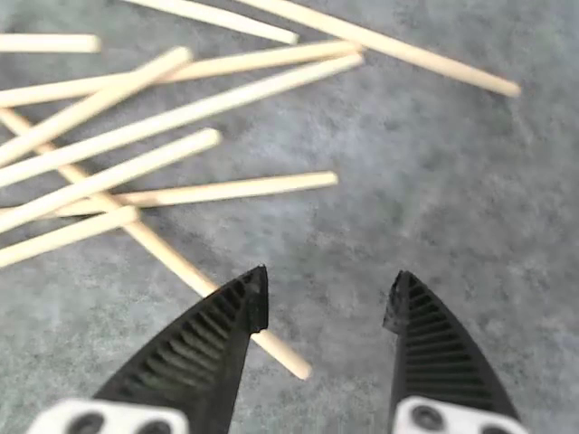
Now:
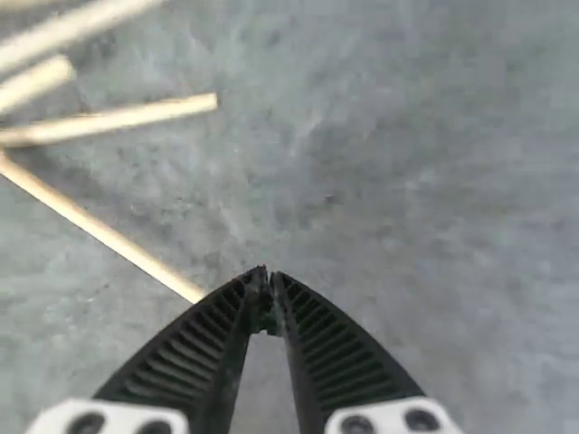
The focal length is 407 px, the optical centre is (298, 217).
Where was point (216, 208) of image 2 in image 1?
[323, 281]
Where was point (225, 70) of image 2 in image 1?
[344, 151]
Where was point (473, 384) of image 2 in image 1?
out of view
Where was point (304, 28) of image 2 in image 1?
[420, 121]
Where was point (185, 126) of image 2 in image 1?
[301, 199]
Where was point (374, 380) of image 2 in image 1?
on the gripper
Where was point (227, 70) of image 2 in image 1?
[346, 152]
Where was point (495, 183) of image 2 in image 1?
out of view
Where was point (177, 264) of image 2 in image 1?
[278, 335]
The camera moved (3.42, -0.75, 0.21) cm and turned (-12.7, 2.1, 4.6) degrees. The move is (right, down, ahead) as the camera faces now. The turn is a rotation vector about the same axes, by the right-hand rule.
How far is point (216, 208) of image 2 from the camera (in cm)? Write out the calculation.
In image 1: (323, 281)
Lens distortion: small
Corrected for the turn = (323, 281) rotated by (12.7, -2.1, -4.6) degrees = (309, 189)
Shift in x = 309 - 216 = 93 px
Pixels from centre = 309 - 298 = 11 px
Depth = (focal length * move right - pixels from centre * move ahead) / shift = (407 * 3.42 - 11 * 0.21) / 93 = (1391.94 - 2.31) / 93 = 1389.63 / 93 = 14.9 cm
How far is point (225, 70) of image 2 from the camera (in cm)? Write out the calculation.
In image 1: (344, 151)
Lens distortion: small
Corrected for the turn = (344, 151) rotated by (12.7, -2.1, -4.6) degrees = (322, 51)
Shift in x = 322 - 225 = 97 px
Pixels from centre = 322 - 298 = 24 px
Depth = (focal length * move right - pixels from centre * move ahead) / shift = (407 * 3.42 - 24 * 0.21) / 97 = (1391.94 - 5.04) / 97 = 1386.9 / 97 = 14.3 cm
